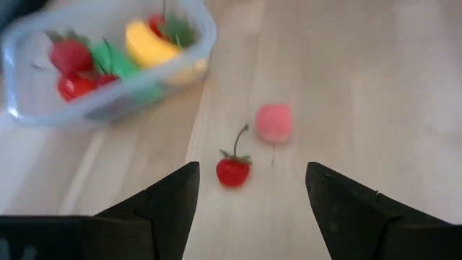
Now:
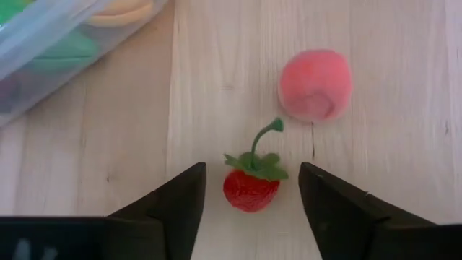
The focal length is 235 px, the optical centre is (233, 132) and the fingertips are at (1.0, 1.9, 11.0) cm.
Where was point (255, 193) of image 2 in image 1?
[234, 173]
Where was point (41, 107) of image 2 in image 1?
[121, 120]
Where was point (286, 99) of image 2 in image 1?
[257, 126]
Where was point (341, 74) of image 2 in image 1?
[284, 114]
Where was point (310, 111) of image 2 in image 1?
[269, 133]
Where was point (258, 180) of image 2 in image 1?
[236, 162]
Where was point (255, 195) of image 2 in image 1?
[235, 174]
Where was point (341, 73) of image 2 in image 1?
[285, 114]
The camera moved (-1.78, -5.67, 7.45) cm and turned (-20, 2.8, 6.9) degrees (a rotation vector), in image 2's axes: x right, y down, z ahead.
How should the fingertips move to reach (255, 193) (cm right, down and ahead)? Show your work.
Match in image 1: (234, 173)
Lens distortion: small
Corrected for the turn = (234, 173) rotated by (20, -2.8, -6.9) degrees = (222, 91)
Disparity in y = 91 - 193 = -102 px
Pixels from centre = 91 - 132 = -41 px
Depth = (focal length · move down - pixels from centre · move ahead) / disparity = (235 · (-5.67) - (-41) · 7.45) / (-102) = (-1332.45 - (-305.45)) / (-102) = -1027 / (-102) = 10.1 cm
Right of the camera = (x - centre x) · depth / focal length = (255 - 233) · 10.1 / 235 = 0.9 cm
Down from the camera = (y - centre y) · depth / focal length = (193 - 132) · 10.1 / 235 = 2.6 cm
From the fingertips = (right, down, depth) - fingertips = (0.9, 2.6, 10.1) - (1.0, 1.9, 11.0) = (-0.1, 0.7, -0.9) cm
Between the fingers? yes
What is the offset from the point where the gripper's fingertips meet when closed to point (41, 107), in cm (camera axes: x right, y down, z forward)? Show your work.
Match in image 1: (121, 120)
Lens distortion: small
Corrected for the turn = (121, 120) rotated by (20, -2.8, -6.9) degrees = (92, 48)
Disparity in y = 48 - 107 = -59 px
Pixels from centre = 48 - 132 = -84 px
Depth = (focal length · move down - pixels from centre · move ahead) / disparity = (235 · (-5.67) - (-84) · 7.45) / (-59) = (-1332.45 - (-625.8)) / (-59) = -706.65 / (-59) = 12.0 cm
Right of the camera ≈ -10.0 cm
Down from the camera ≈ -1.3 cm
From the fingertips = (right, down, depth) - fingertips = (-10.0, -1.3, 12.0) - (1.0, 1.9, 11.0) = (-11.0, -3.2, 1.0) cm
Between the fingers? no
